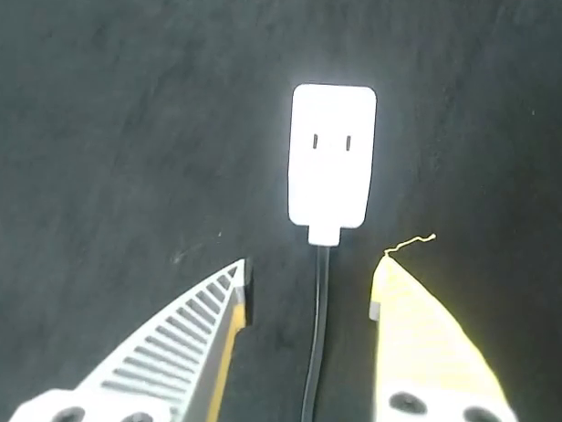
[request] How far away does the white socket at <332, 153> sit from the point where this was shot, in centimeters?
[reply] 15.0
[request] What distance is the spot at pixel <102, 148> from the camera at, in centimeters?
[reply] 17.2
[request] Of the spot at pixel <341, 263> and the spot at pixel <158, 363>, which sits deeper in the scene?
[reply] spot at pixel <341, 263>
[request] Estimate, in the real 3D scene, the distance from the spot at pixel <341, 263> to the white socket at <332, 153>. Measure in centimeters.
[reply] 4.7
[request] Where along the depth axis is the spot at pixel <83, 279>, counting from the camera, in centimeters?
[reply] 17.2
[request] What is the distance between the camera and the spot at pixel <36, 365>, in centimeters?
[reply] 17.2
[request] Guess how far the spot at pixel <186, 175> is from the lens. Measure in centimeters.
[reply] 17.1
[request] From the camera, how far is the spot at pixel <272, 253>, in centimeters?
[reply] 17.1
